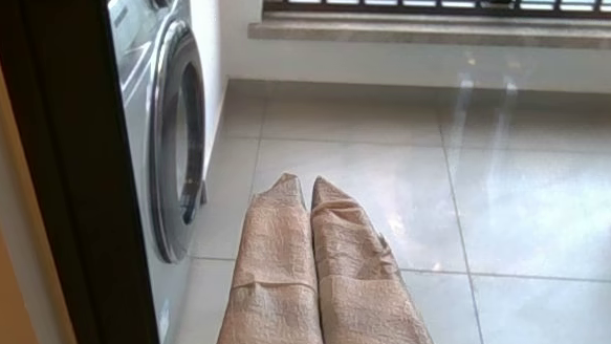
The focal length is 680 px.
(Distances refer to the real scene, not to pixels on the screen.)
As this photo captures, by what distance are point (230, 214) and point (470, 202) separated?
2.187 feet

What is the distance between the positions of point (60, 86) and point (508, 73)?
1.806 meters

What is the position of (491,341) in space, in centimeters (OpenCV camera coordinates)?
(42.5, 39.7, 157.7)

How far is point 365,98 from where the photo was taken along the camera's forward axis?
228.3cm

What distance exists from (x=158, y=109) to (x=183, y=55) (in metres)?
0.213

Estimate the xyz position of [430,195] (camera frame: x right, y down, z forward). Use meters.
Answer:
(0.344, 0.076, 1.950)

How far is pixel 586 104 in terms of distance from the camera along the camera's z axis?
2274mm

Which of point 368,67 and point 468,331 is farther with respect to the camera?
point 368,67

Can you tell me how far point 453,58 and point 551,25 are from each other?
0.997 feet

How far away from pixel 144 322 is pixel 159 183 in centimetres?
36.0

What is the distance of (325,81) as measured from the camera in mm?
2283

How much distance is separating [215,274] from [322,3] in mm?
1009

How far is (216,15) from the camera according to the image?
2.093 meters

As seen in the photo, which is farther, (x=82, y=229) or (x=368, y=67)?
(x=368, y=67)

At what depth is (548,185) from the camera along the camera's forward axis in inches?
78.62

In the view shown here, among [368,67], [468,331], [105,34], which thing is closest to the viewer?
[105,34]

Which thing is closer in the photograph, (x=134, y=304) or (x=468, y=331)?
(x=134, y=304)

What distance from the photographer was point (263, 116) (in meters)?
2.201

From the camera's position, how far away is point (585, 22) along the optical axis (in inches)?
87.10

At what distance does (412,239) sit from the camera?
5.964ft

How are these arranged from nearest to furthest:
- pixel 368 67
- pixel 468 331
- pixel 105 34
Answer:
pixel 105 34 → pixel 468 331 → pixel 368 67

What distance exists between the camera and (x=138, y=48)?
112.1cm

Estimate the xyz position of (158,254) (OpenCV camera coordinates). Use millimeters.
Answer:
(-277, 158, 1250)
